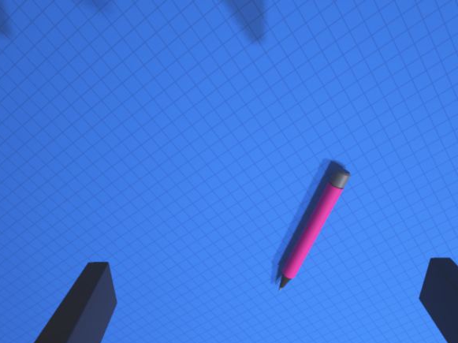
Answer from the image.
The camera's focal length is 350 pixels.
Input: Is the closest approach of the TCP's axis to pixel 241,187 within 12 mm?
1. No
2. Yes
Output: 1
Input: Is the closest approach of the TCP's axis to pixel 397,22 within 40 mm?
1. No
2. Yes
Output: 1
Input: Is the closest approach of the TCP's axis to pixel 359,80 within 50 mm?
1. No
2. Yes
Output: 1
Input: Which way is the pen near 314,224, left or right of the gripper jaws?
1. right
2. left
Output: 1
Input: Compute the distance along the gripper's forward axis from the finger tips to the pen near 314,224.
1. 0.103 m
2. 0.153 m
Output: 1
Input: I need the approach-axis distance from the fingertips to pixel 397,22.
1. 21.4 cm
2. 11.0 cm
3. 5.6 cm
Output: 2
